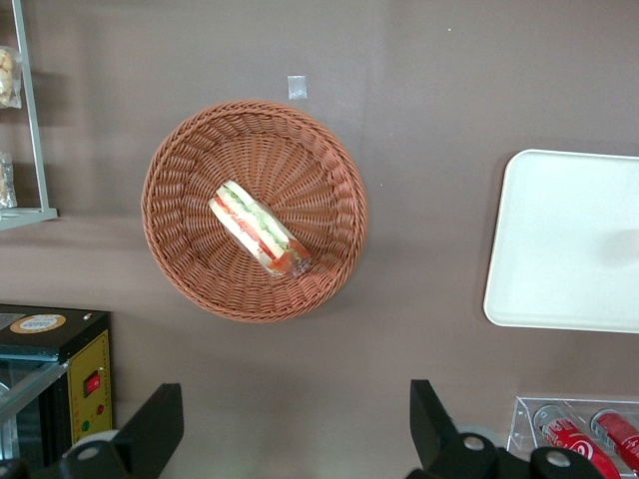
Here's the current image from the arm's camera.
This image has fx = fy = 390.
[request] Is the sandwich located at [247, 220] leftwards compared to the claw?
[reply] Yes.
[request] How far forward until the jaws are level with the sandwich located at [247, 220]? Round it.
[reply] 32 centimeters.
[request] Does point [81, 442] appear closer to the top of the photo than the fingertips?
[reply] No.
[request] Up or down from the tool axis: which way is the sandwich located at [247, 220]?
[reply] Up.
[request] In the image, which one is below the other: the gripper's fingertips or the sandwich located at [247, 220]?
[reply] The gripper's fingertips.
